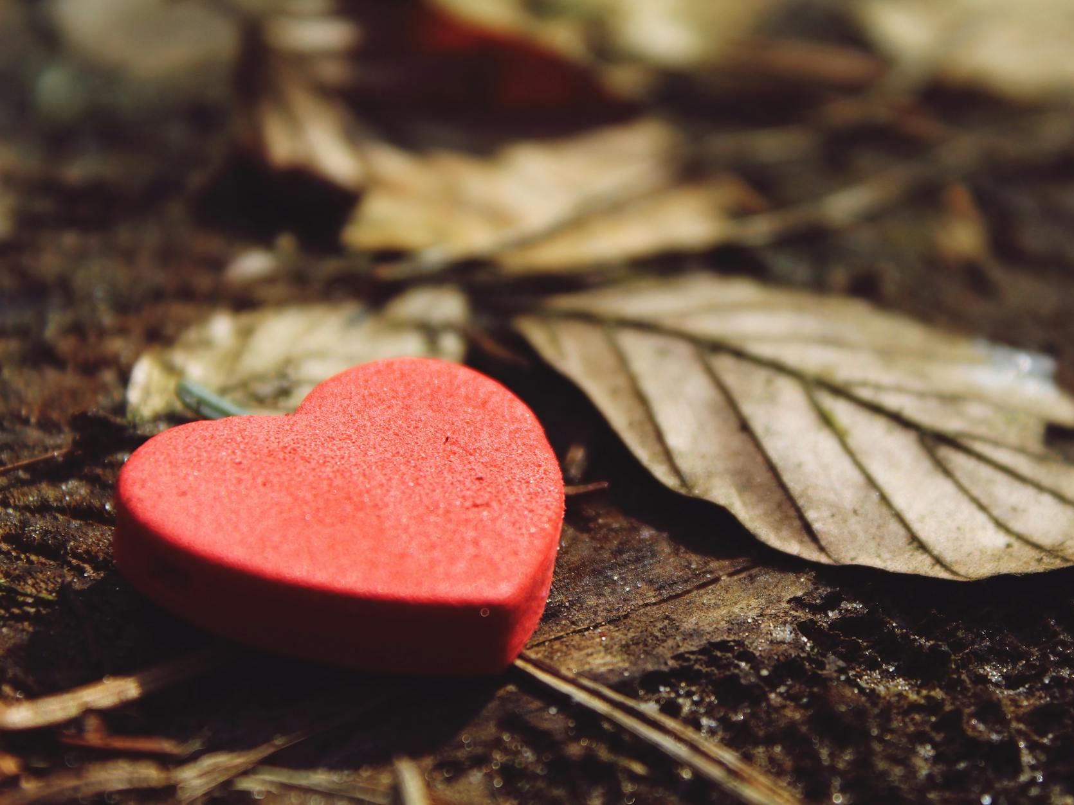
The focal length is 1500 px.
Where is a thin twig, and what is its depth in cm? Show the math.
Location: (887, 187)
Opposite edges: (725, 241), (1064, 132)
Size in pixels = √((1064 − 725)² + (241 − 132)²) = 356 px
Actual size ≈ 4.0 cm
Depth = focal length × actual size / size in pixels = 1500 × 4.0 / 356 = 16.9 cm
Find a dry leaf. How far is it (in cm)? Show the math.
Location: (542, 198)
Opposite edges: (353, 213), (737, 194)
Size in pixels = √((737 − 353)² + (213 − 194)²) = 384 px
Actual size ≈ 4.1 cm
Depth = focal length × actual size / size in pixels = 1500 × 4.1 / 384 = 16.0 cm
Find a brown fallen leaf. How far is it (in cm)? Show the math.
Location: (295, 348)
Opposite edges: (128, 385), (467, 312)
Size in pixels = √((467 − 128)² + (385 − 312)²) = 347 px
Actual size ≈ 3.1 cm
Depth = focal length × actual size / size in pixels = 1500 × 3.1 / 347 = 13.4 cm
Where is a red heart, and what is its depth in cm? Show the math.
Location: (353, 521)
Opposite edges: (118, 529), (560, 518)
Size in pixels = √((560 − 118)² + (529 − 518)²) = 442 px
Actual size ≈ 3.2 cm
Depth = focal length × actual size / size in pixels = 1500 × 3.2 / 442 = 10.9 cm
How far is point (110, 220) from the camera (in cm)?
14.7
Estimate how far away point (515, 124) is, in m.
0.176
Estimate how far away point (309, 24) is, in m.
0.177
